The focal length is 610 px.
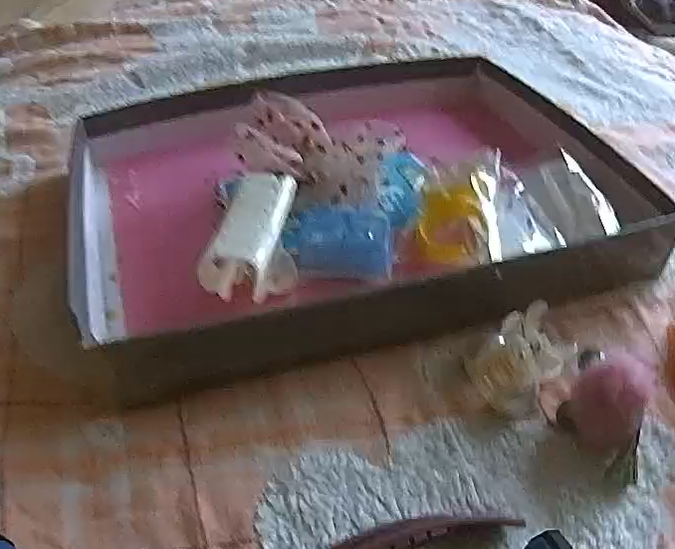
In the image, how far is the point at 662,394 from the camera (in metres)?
0.26

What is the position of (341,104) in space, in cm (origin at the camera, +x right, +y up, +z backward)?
(0.5, 12.4, -43.5)

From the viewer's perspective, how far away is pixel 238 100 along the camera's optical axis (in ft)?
1.35

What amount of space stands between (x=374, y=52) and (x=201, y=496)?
459mm

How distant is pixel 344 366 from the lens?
26.0 cm

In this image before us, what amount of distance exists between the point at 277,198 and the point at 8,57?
0.48 meters

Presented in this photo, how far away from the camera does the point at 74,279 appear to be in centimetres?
25.0

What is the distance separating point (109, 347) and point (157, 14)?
56.4 centimetres

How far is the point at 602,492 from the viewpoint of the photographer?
0.22m

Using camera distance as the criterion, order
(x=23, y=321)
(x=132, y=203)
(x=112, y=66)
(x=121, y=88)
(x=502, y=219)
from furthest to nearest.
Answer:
1. (x=112, y=66)
2. (x=121, y=88)
3. (x=132, y=203)
4. (x=502, y=219)
5. (x=23, y=321)

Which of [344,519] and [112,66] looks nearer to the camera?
[344,519]

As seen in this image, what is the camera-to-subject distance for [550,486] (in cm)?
22.5

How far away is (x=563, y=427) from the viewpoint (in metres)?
0.24

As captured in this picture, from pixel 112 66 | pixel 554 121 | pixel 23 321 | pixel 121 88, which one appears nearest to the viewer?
pixel 23 321

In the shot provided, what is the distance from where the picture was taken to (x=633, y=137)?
1.460 feet

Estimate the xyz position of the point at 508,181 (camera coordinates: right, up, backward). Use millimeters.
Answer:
(101, 56, -351)

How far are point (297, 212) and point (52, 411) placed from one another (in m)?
0.16

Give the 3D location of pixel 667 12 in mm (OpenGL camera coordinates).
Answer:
(859, 703, -1321)

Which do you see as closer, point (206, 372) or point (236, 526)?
point (236, 526)

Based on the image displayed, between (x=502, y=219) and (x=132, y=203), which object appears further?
(x=132, y=203)

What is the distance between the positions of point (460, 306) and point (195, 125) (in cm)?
23.6

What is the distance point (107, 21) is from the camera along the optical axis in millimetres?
618

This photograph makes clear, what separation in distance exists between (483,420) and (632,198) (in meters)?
0.18
